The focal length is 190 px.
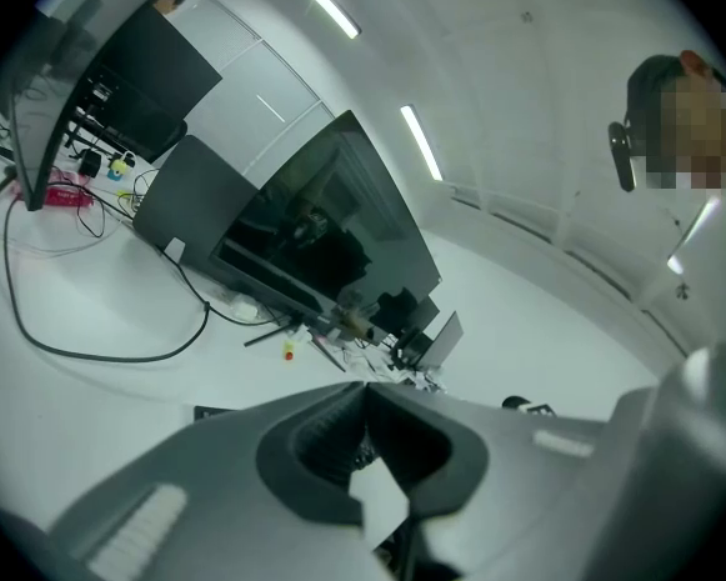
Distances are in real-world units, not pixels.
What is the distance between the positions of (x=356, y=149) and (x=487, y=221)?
12.670 feet

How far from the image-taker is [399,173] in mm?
3055

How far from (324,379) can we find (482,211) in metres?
4.203

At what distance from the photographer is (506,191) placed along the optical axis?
2.403 meters

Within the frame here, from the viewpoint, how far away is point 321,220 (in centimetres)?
35.0

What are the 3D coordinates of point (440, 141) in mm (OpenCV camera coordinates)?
(1287, -2468, 2510)

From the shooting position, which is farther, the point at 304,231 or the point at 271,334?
the point at 271,334

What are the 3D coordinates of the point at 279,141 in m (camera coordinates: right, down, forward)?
(-1.106, -1.977, 1.985)

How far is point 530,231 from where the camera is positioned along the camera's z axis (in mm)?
2594

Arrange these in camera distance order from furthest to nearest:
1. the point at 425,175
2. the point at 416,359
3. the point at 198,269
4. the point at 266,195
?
the point at 425,175 → the point at 416,359 → the point at 198,269 → the point at 266,195

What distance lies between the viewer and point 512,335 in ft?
7.033

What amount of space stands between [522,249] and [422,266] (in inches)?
127.30

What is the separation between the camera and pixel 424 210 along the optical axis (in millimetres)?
3722

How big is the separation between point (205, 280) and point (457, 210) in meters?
4.327

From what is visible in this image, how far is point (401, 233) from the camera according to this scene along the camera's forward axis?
0.471 m

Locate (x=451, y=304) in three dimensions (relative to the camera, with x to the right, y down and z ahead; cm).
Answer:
(138.2, 21.5, 277.1)

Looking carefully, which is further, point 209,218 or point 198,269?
point 198,269

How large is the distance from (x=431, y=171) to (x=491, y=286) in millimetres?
1996

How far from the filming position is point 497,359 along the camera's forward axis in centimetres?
211.4

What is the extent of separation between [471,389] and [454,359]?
467mm

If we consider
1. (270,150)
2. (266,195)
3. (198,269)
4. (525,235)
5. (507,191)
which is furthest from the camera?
(525,235)

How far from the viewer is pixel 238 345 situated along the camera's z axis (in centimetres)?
33.2

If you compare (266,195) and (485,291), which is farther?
(485,291)
